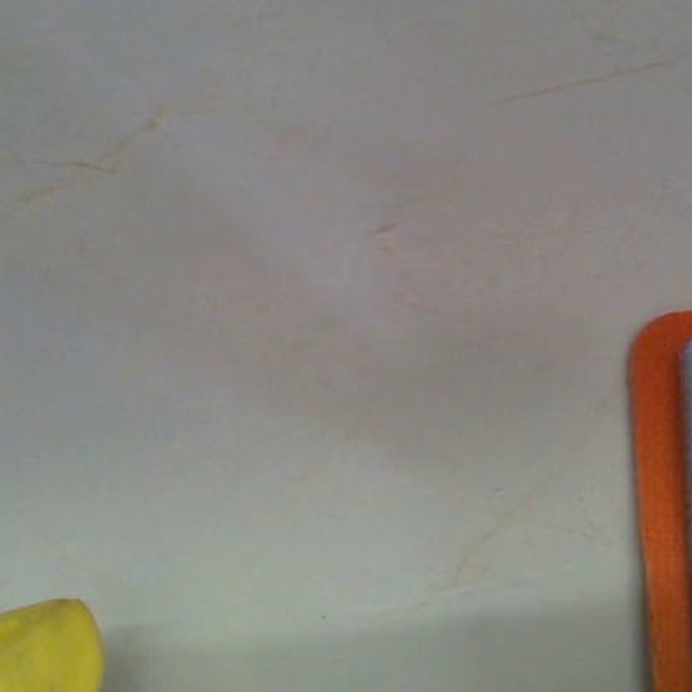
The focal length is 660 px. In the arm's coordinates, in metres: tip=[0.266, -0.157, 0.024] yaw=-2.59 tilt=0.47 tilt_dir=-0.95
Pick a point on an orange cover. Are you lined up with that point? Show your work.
Orange cover: pixel (664, 339)
Spot straight below the gripper: (425, 610)
Gap right in the image ~ 0.038 m
Gap up in the image ~ 0.042 m
Image right, in the arm's axes = (cos(yaw), sin(yaw)) = (cos(-2.59), sin(-2.59)) = (-0.852, -0.524)
Image up, in the arm's axes = (-sin(yaw), cos(yaw)) = (0.524, -0.852)
Move = gap right * image right + gap up * image up = 0.038 * (-0.852, -0.524) + 0.042 * (0.524, -0.852) = (-0.010, -0.056) m
Goal = tip + move = (0.266, -0.157) + (-0.010, -0.056) = (0.256, -0.213) m
Length of the move = sqrt((-0.010)**2 + (-0.056)**2) = 0.057 m
Lined up (within 0.02 m)? 0.057 >= 0.02, so no
